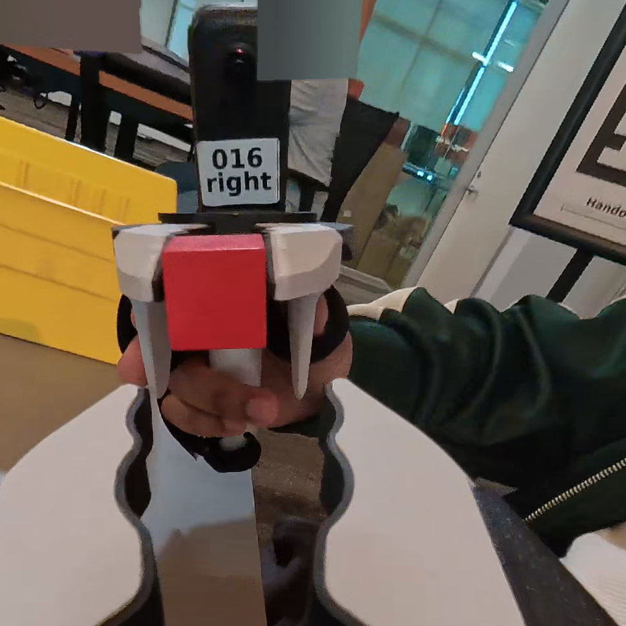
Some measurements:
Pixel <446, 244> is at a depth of 401.4cm.
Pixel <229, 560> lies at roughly 24.1cm from the camera.
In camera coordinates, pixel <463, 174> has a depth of 406.1cm.
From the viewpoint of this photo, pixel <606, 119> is 85.4cm away.
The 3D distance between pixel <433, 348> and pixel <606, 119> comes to 61.9cm.
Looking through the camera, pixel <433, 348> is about 39.0cm away.
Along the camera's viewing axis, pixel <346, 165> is 225.9cm out.
